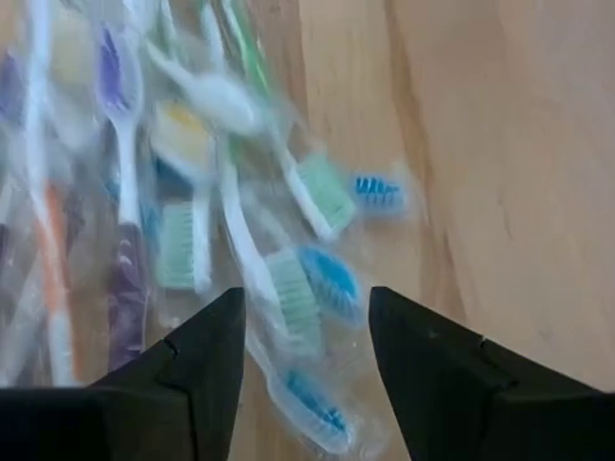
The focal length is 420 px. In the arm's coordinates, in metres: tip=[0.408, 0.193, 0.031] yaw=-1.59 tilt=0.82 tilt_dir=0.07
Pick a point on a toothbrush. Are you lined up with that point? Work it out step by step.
Toothbrush: at (119, 81)
Spot straight below the gripper: (305, 302)
Error right in the picture ≈ -0.058 m
Error up in the picture ≈ 0.074 m
Picture right, in the arm's axes = (cos(yaw), sin(yaw)) = (cos(-1.59), sin(-1.59)) = (-0.019, -1.000)
Picture up, in the arm's axes = (-sin(yaw), cos(yaw)) = (1.000, -0.019)
Move = error right × picture right + error up × picture up = -0.058 × (-0.019, -1.000) + 0.074 × (1.000, -0.019) = (0.075, 0.057) m
Target = tip + move = (0.408, 0.193) + (0.075, 0.057) = (0.483, 0.250) m
Length of the move = √(0.075² + 0.057²) = 0.094 m
Lined up (within 0.02 m)? 0.094 ≥ 0.02, so no
